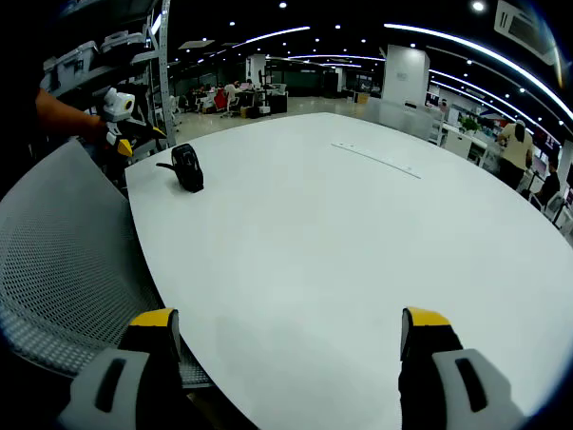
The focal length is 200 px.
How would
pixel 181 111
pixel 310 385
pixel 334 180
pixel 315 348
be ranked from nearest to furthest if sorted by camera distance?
pixel 310 385 → pixel 315 348 → pixel 334 180 → pixel 181 111

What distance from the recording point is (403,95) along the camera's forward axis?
13.247 ft

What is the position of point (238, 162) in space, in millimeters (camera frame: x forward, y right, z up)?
(491, -124, 135)

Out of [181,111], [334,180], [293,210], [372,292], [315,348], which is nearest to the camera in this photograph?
[315,348]

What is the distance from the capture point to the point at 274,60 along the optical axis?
4.99 meters

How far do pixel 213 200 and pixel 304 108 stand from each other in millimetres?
5119

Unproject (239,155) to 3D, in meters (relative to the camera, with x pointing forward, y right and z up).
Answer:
(0.526, -0.128, 0.163)

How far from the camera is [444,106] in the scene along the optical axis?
3.70 meters

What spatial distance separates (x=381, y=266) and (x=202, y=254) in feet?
0.77

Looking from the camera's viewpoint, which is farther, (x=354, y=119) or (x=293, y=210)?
(x=354, y=119)

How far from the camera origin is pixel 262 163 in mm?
481

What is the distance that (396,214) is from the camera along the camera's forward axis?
32.0 cm

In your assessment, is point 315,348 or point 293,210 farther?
point 293,210

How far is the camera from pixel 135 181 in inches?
17.32

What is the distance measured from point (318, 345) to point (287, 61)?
7.04 meters

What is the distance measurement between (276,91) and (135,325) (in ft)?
17.78

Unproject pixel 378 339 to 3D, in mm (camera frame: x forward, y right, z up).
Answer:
(159, 92, -125)

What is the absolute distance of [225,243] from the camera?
0.27 metres

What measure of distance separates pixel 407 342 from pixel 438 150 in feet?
3.27

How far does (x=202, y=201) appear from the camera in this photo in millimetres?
350

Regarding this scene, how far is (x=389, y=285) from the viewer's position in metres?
0.21

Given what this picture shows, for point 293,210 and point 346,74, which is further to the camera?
point 346,74

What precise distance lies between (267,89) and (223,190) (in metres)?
5.04
